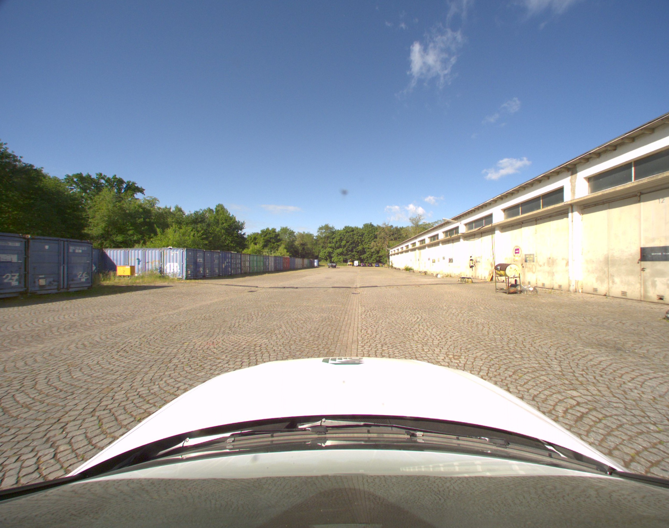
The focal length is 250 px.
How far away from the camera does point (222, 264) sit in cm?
2584

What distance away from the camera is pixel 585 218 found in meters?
10.5

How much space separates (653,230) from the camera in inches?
316

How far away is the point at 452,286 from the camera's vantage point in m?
14.5

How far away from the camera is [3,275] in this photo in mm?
9677

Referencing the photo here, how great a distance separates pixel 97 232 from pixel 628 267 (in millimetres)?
52322

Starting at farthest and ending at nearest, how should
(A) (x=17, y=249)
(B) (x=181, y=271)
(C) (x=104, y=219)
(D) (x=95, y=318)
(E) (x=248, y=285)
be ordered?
(C) (x=104, y=219), (B) (x=181, y=271), (E) (x=248, y=285), (A) (x=17, y=249), (D) (x=95, y=318)

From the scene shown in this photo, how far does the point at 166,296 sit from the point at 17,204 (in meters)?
26.8

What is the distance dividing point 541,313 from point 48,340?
38.8 ft

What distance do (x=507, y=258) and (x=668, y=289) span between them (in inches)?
334

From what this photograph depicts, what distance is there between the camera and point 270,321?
21.6ft

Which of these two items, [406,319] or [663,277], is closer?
[406,319]

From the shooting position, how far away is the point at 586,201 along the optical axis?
1031cm

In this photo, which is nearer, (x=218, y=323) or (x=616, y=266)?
(x=218, y=323)

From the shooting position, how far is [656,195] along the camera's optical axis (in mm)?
7957

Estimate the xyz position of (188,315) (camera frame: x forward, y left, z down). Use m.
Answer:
(7.59, 4.58, 1.58)

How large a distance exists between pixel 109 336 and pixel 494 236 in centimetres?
2027

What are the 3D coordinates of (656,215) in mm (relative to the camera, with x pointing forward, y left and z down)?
(7942, -10083, -1470)

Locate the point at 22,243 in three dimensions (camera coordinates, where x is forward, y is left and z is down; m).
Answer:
(10.26, 12.97, -0.78)

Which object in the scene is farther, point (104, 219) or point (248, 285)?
point (104, 219)

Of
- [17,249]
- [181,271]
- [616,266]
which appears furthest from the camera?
[181,271]

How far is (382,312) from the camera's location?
309 inches

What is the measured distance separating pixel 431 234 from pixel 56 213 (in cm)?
4264
